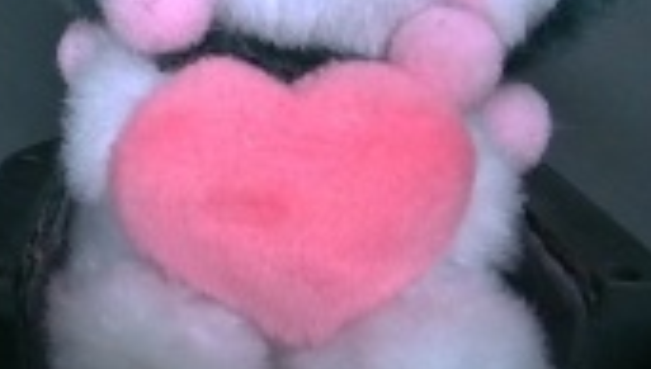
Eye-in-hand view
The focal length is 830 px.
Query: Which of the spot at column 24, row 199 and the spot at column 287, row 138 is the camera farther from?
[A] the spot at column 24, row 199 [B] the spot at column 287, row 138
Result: [A] the spot at column 24, row 199
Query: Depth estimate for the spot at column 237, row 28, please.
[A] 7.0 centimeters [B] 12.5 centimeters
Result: [A] 7.0 centimeters
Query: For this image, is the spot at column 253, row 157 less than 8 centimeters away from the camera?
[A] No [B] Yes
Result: [B] Yes
